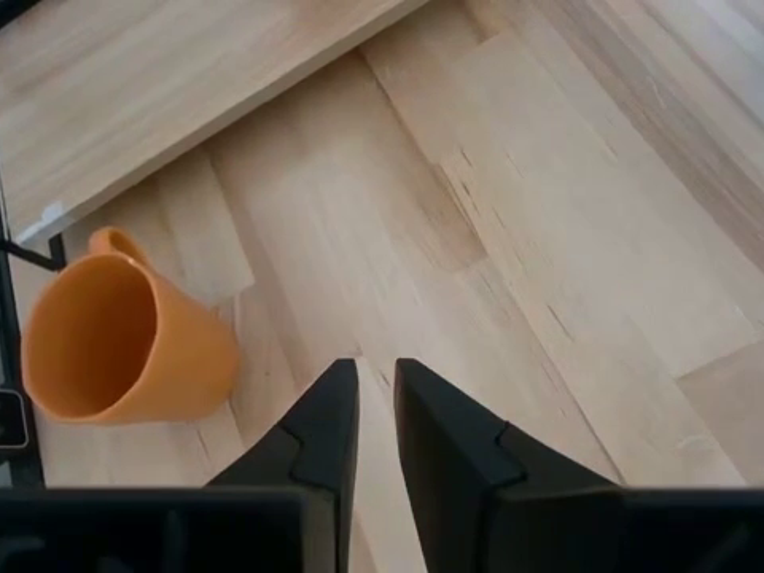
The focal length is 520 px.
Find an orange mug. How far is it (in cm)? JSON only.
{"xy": [131, 350], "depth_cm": 32.1}
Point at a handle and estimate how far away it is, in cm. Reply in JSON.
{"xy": [109, 241], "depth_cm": 29.2}
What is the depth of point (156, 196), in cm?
39.9
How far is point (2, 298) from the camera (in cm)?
42.0
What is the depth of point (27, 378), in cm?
25.9
